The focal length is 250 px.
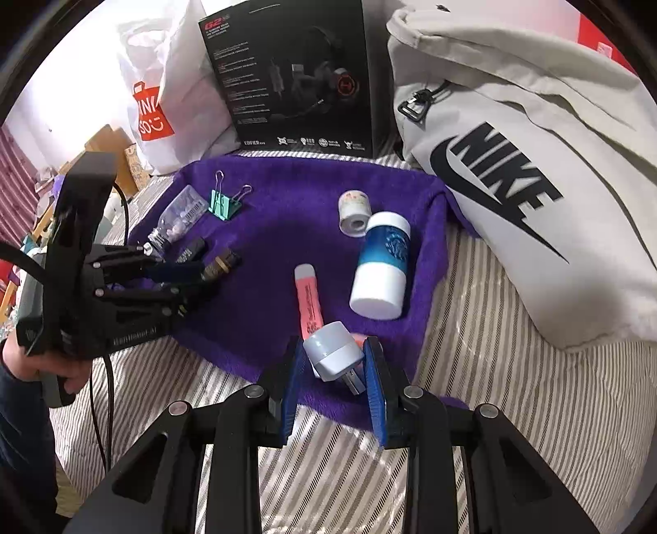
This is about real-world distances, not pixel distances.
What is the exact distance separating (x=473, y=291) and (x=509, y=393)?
0.088 meters

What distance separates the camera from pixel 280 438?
0.065 meters

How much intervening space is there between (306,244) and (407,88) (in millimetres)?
197

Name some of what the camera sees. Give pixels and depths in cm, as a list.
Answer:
- small grey-white plug adapter (334,353): 10.5 cm
- pink highlighter (310,304): 18.0 cm

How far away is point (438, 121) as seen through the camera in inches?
6.92

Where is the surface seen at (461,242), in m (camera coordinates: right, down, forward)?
(0.117, -0.034, 0.210)

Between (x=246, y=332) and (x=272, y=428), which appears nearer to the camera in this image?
(x=272, y=428)

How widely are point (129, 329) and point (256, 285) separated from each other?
0.115 meters

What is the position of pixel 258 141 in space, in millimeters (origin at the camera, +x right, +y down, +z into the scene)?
(-110, -202, 320)

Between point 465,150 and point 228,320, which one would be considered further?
point 228,320

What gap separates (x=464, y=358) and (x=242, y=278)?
194 mm

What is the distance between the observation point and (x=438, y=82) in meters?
0.167

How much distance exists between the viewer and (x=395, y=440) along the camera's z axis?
0.211 feet

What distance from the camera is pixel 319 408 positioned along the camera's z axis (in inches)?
4.92

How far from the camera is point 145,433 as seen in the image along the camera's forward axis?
5.0 cm

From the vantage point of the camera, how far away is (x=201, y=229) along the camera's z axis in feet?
0.846

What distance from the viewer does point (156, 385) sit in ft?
0.578

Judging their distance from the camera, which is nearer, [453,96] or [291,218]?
[453,96]
